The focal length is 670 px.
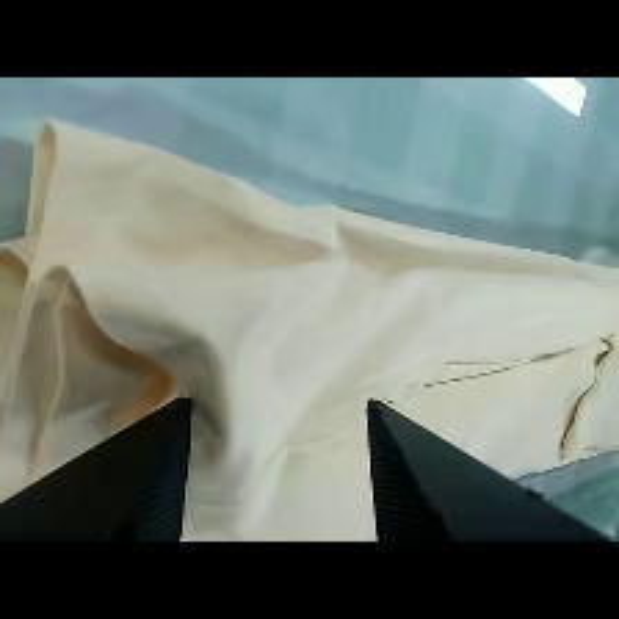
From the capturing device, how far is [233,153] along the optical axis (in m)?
0.20

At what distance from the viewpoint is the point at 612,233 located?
18.29 inches

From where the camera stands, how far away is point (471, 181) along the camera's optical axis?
1.018ft

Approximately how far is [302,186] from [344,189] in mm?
23

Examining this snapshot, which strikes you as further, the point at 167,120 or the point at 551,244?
the point at 551,244

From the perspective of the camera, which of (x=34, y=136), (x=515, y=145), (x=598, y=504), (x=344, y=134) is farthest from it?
(x=598, y=504)

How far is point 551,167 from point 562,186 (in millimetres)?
22

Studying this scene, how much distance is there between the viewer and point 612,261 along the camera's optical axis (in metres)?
0.47

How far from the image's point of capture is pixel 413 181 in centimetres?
27.6

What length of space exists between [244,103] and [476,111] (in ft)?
0.47

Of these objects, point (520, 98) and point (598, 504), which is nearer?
point (520, 98)

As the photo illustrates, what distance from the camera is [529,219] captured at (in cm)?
36.3

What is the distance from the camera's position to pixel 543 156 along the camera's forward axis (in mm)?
359

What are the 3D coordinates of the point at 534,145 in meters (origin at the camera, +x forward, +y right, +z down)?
(0.349, 0.130, -0.092)

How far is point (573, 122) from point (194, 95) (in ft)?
0.89

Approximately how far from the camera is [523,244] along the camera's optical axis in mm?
365

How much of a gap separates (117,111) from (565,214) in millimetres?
308

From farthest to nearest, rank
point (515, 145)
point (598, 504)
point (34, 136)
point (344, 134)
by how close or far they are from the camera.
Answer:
point (598, 504) → point (515, 145) → point (344, 134) → point (34, 136)

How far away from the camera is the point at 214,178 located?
0.657 ft

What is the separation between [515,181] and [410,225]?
92 millimetres

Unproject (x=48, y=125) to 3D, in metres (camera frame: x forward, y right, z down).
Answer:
(0.161, -0.058, -0.047)

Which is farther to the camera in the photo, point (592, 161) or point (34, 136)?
point (592, 161)

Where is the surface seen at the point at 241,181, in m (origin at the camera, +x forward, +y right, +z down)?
(0.209, -0.015, -0.044)
